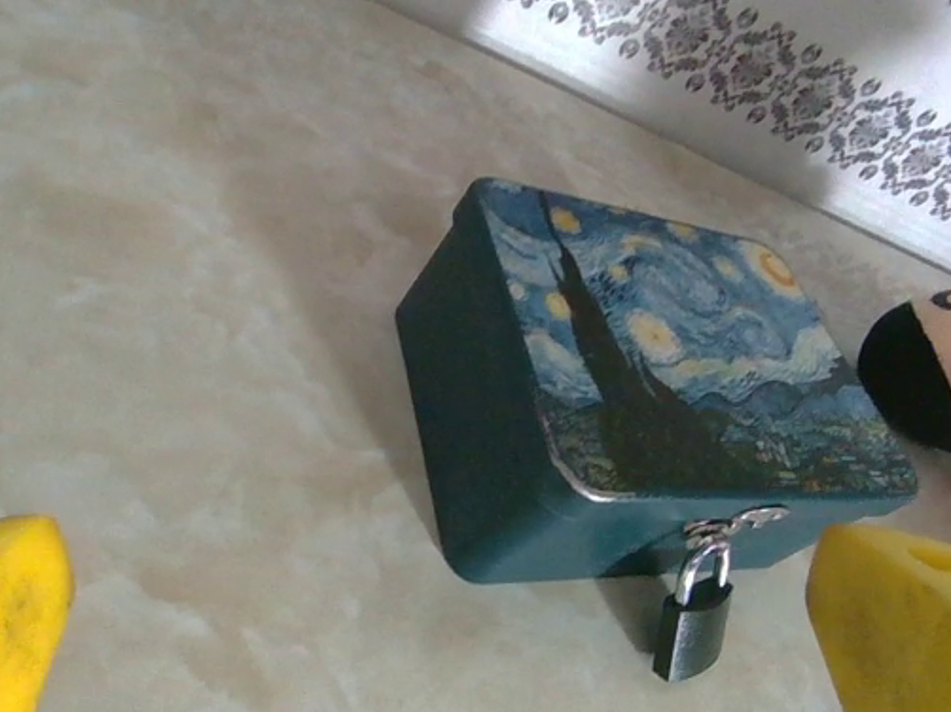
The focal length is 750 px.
### Is the blue starry-night tin at (673, 375) narrow enough for a 30 centimetres grip? Write 1 for yes and 0 for no.
1

### As seen in the frame, should the blue starry-night tin at (673, 375) be carried up or down to reach the padlock?
Down

### Toward which side of the image, left or right, must the padlock move to be horizontally centred?
Left

